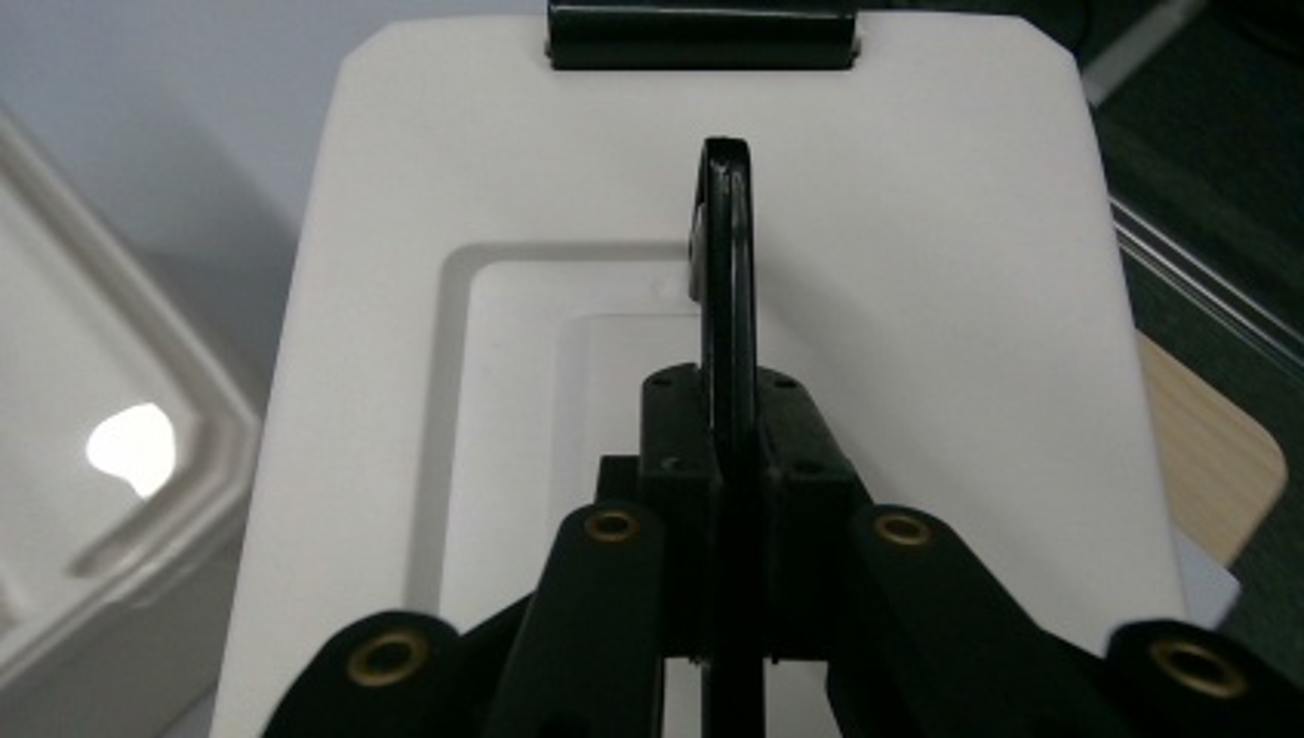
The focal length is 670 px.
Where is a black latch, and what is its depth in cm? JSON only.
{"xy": [705, 32], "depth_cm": 16.2}
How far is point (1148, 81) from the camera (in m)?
1.238
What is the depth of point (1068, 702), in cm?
4.8
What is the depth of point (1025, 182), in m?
0.153
